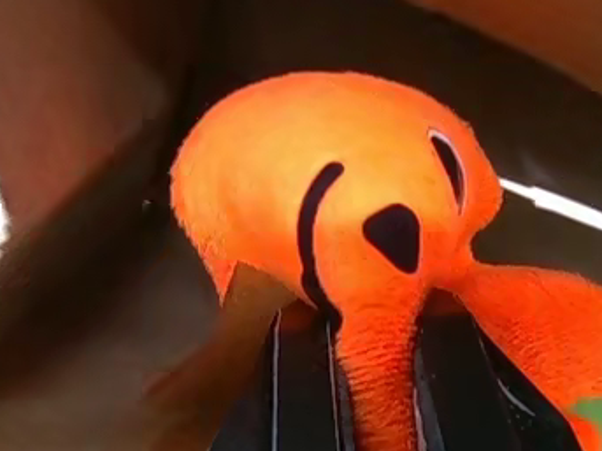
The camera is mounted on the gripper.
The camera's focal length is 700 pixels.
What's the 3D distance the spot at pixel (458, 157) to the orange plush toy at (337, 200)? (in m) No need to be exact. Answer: 0.02
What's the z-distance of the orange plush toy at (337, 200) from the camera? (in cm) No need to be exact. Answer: 8
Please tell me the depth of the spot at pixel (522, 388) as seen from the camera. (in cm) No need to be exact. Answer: 7
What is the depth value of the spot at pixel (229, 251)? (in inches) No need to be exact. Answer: 4
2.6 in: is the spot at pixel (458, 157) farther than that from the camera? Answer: Yes.
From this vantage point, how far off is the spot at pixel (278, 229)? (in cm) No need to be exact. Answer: 9
